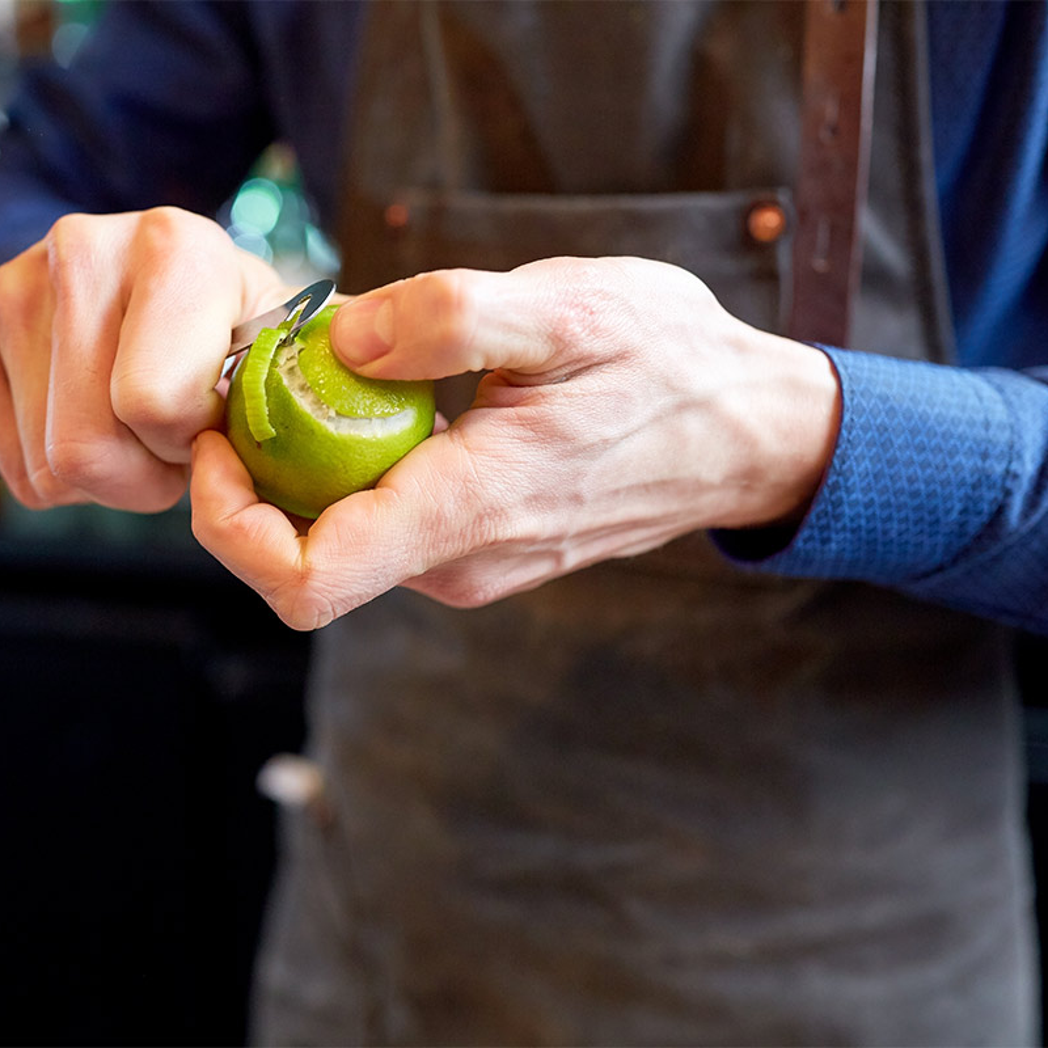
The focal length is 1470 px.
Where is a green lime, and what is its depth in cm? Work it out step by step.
Position in the image: (318, 419)
Edges: (228, 400), (423, 439)
Span in pixels = sqrt((423 - 228)^2 + (439 - 400)^2) = 199 px
Physical span: about 5.4 cm
Distance from the camera = focal length * physical span / span in pixels = 1470 * 5.4 / 199 = 39.9 cm
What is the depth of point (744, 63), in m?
0.499
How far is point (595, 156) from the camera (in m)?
0.529
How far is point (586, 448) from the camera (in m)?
0.394
